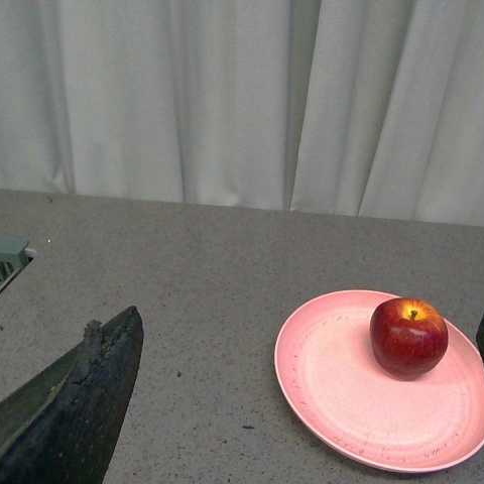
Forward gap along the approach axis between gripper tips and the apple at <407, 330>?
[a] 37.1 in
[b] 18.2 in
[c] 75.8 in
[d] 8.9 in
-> d
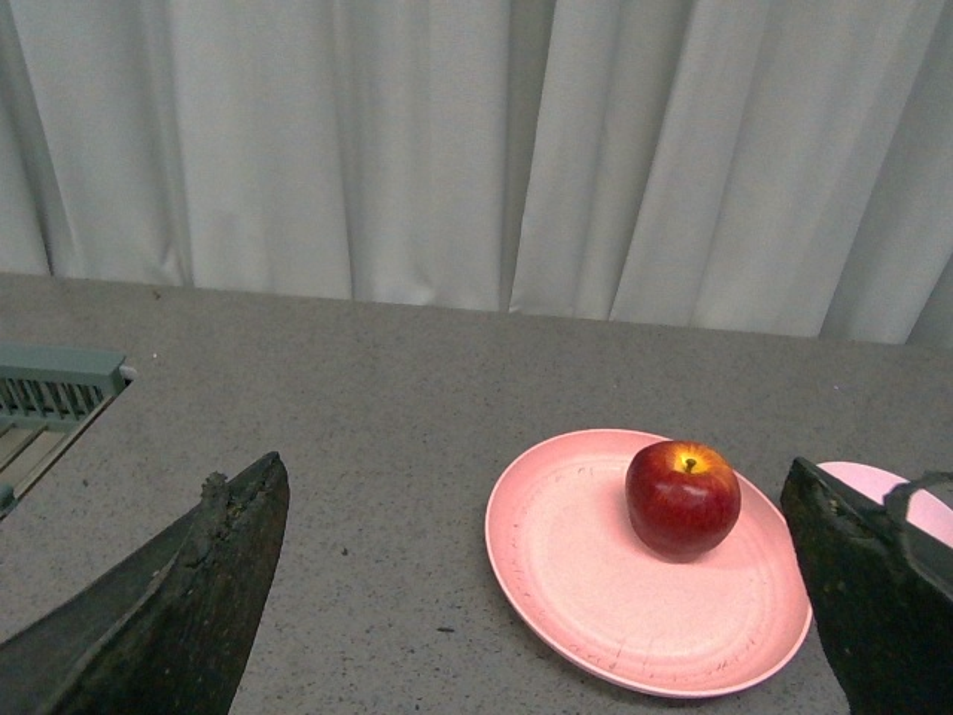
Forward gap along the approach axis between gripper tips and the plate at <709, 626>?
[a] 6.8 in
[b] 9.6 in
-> a
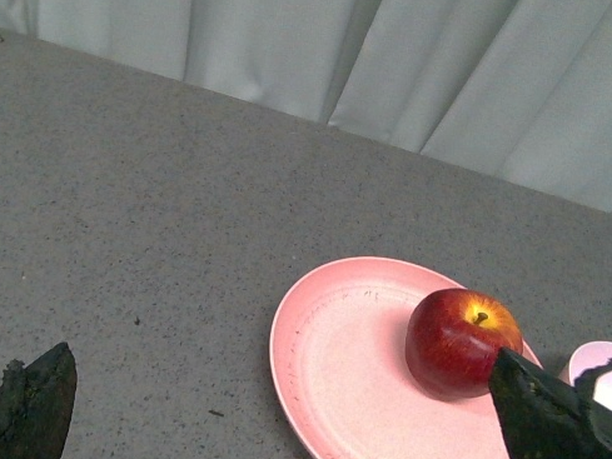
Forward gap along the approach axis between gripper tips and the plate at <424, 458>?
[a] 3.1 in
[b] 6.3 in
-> b
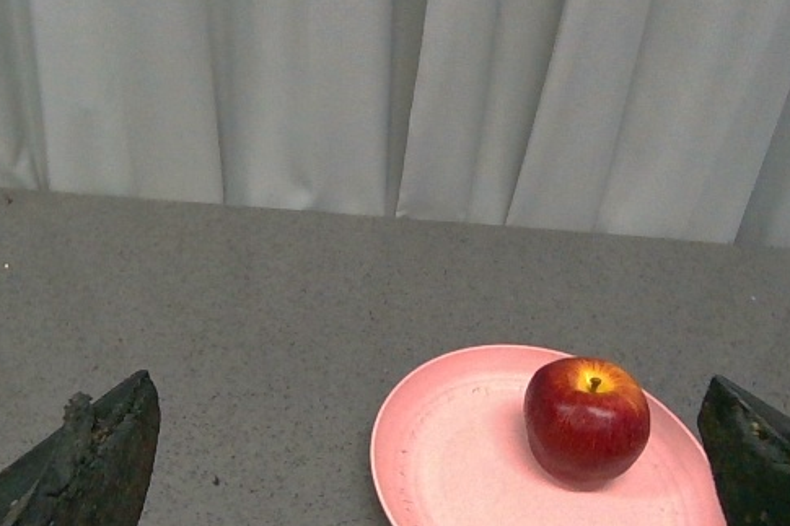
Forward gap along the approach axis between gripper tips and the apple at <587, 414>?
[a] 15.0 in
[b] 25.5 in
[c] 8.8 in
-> c
